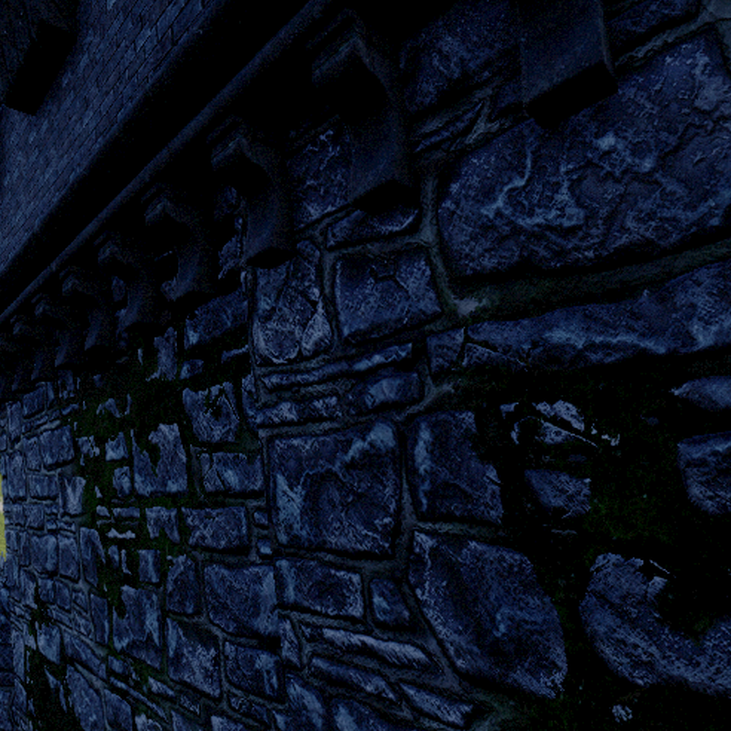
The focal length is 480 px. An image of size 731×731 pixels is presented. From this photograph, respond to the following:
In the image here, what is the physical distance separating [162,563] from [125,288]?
2.77 metres

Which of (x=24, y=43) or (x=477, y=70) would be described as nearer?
(x=477, y=70)

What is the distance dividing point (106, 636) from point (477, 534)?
5.26m

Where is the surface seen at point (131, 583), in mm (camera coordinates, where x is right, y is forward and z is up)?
(-2437, 4985, -2288)

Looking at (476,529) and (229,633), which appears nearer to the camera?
(476,529)

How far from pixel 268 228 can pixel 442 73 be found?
136 centimetres

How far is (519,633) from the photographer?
2.13m

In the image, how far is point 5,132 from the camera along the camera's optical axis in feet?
20.3

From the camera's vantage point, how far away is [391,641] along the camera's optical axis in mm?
2637

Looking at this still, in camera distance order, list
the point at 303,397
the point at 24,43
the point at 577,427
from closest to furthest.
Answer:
1. the point at 577,427
2. the point at 303,397
3. the point at 24,43

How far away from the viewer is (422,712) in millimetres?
2484

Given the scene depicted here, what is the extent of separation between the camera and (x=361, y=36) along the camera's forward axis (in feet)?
8.00

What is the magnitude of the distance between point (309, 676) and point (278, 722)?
23.1 inches

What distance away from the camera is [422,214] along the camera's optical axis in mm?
2544

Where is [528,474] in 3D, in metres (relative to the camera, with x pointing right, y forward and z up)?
(0.75, 2.12, -0.50)

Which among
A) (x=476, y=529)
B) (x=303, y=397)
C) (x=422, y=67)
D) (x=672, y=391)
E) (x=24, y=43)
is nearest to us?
(x=672, y=391)

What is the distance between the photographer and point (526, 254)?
215 centimetres

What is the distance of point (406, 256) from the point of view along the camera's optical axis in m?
2.61

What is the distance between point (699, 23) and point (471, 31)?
1011 millimetres

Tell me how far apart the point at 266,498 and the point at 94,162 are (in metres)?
3.12

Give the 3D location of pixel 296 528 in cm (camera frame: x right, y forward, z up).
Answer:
(-46, 321, -111)

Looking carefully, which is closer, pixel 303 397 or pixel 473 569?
pixel 473 569

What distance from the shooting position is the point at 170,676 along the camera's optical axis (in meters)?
4.42
